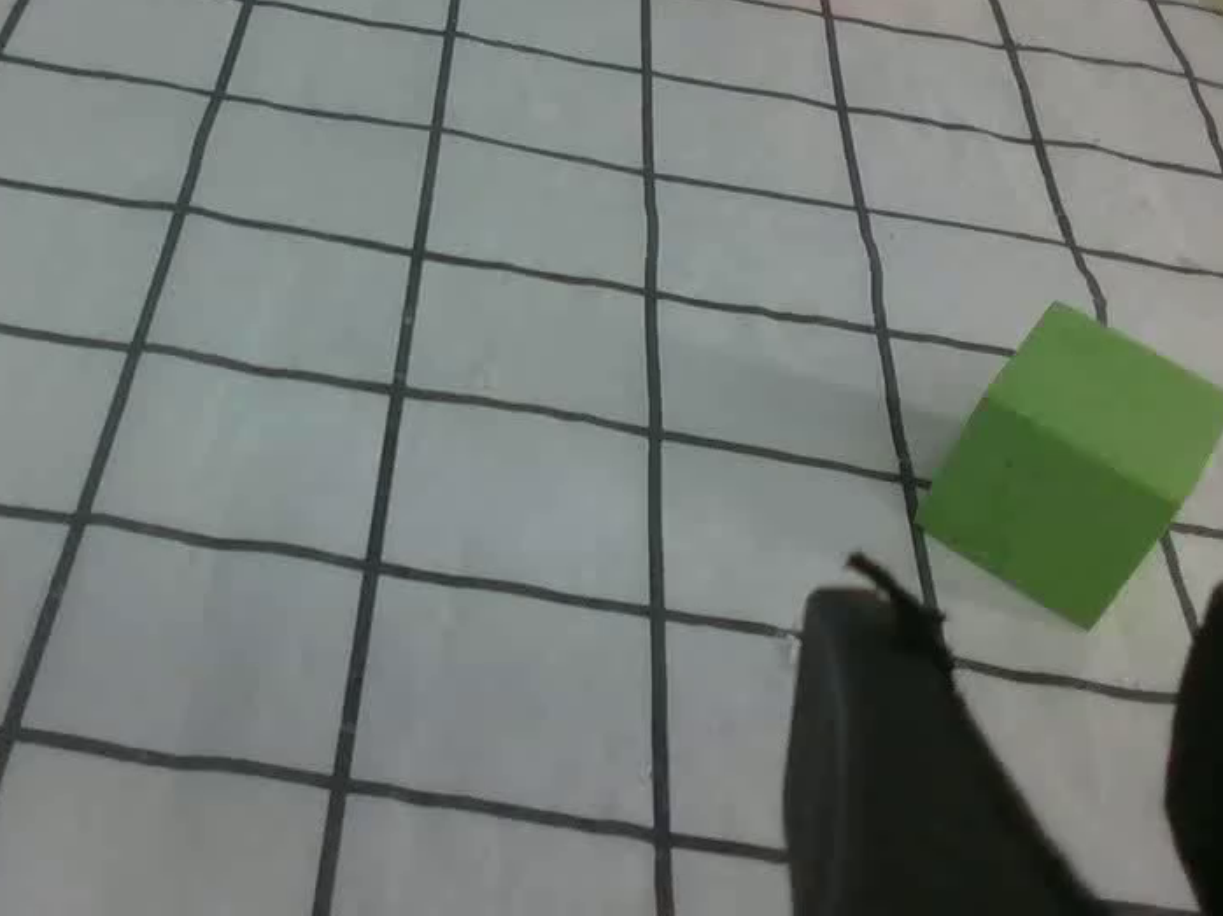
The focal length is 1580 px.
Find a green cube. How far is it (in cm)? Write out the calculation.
Pixel: (1094, 431)
Edge pixels: (1004, 579), (1146, 347)
Apparent size = sqrt((1146 - 1004)^2 + (579 - 347)^2) = 272 px
Actual size: about 4.8 cm
Depth = focal length * actual size / apparent size = 1580 * 4.8 / 272 = 27.9 cm
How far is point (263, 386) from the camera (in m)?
0.29
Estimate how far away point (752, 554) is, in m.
0.28
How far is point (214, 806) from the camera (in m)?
0.23
